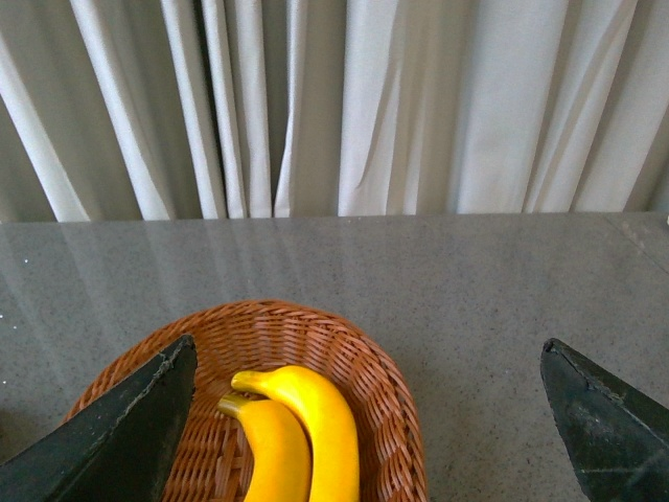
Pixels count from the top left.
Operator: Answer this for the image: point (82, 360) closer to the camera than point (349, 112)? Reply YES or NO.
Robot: YES
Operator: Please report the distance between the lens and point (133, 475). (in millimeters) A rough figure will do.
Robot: Close to 73 millimeters.
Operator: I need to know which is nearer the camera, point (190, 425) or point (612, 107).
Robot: Point (190, 425), I think.
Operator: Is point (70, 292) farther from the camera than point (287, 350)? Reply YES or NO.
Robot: YES
